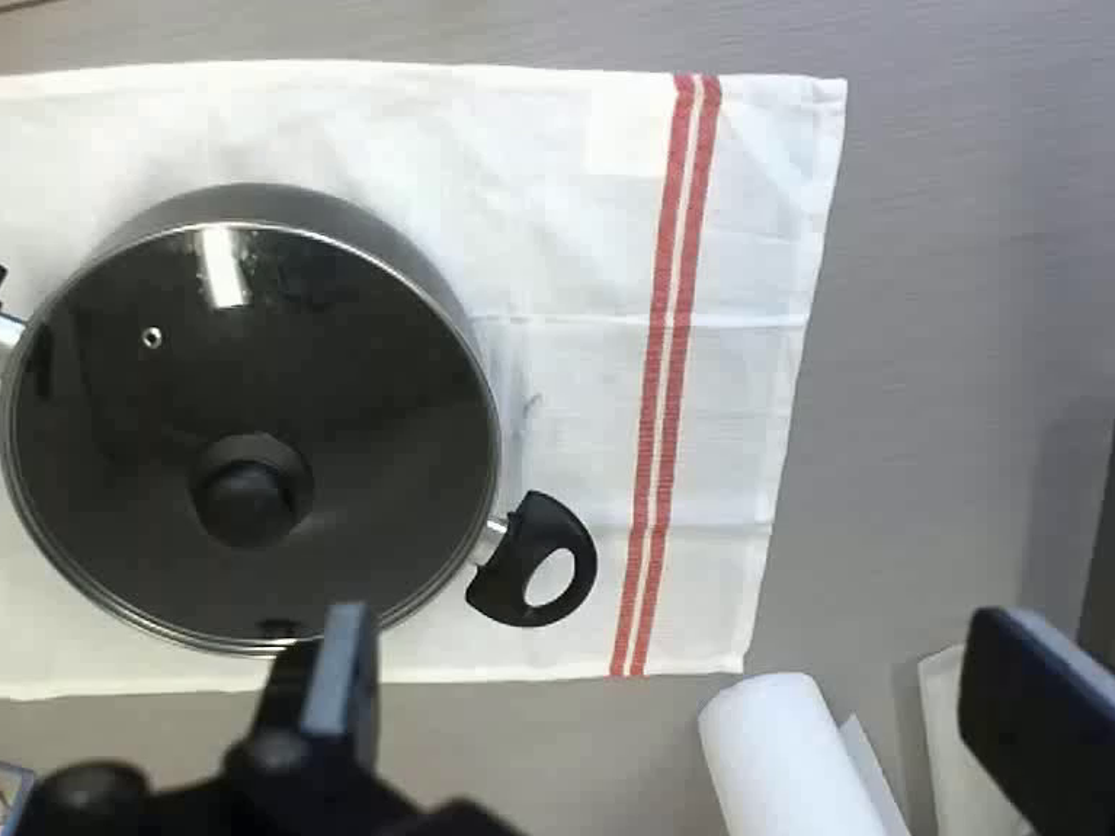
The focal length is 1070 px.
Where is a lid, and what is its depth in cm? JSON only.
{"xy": [247, 423], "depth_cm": 50.8}
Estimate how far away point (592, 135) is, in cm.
56.3
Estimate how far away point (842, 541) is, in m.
0.71
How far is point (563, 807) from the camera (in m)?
0.84
